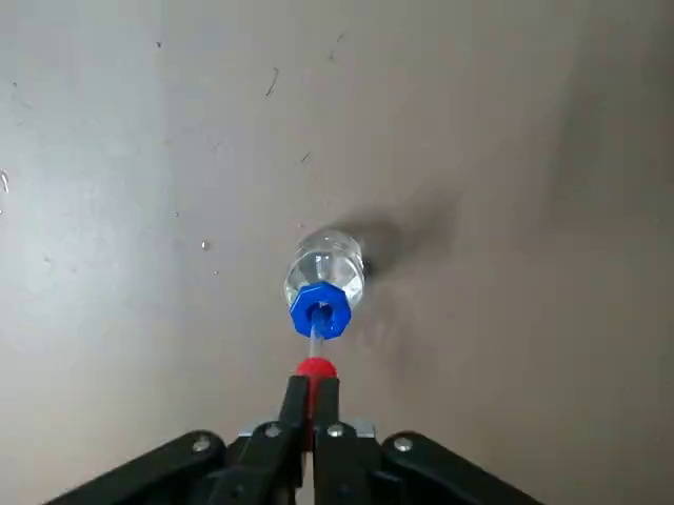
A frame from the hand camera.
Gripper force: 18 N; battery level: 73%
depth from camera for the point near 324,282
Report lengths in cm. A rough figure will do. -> about 24 cm
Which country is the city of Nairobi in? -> Nairobi is in Kenya.
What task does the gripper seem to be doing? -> It seems to be putting the tip of a thin tool into a small clear container, or drawing it out.
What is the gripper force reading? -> The gripper force is 18 N.
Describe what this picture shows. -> A black gripper holds a thin item with a red end over a small clear container with a blue octagonal piece, on a plain greyish surface with a few droplets and specks.
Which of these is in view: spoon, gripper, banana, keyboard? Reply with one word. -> Gripper
